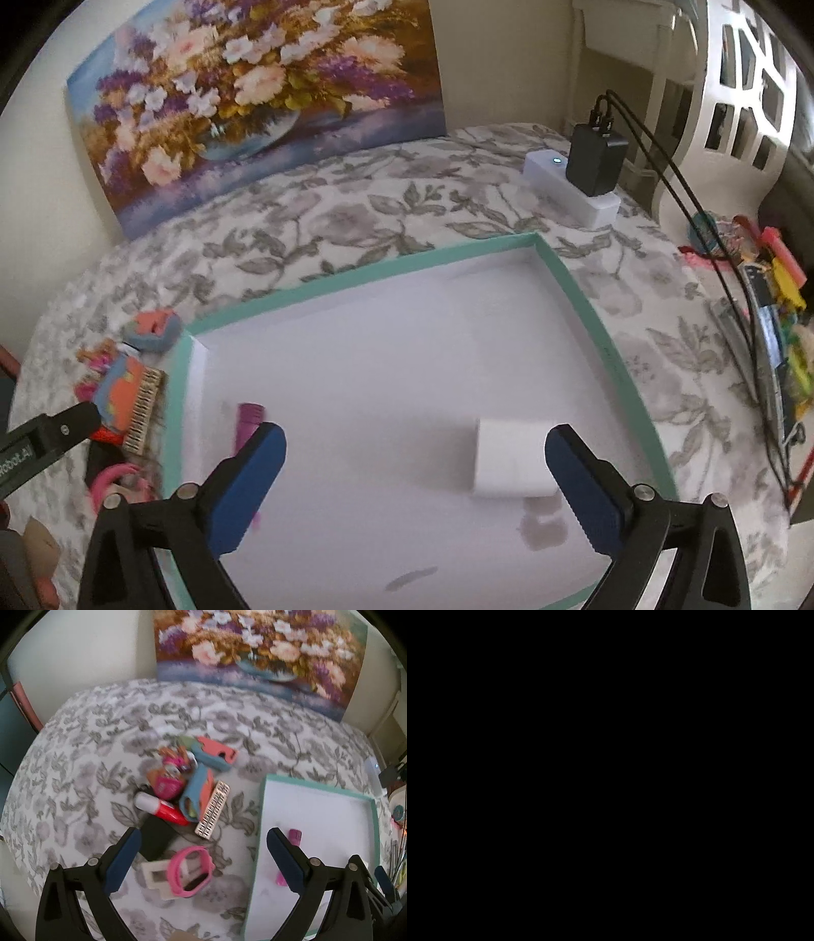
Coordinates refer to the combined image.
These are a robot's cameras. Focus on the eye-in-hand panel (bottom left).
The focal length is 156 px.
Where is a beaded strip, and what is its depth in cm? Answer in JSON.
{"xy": [212, 811], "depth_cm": 19.6}
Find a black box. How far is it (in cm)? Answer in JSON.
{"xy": [158, 839], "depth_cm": 16.9}
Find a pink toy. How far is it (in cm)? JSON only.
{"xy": [169, 781], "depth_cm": 16.9}
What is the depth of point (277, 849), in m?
0.09
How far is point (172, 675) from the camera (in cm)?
37.1
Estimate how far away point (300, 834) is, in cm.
18.0
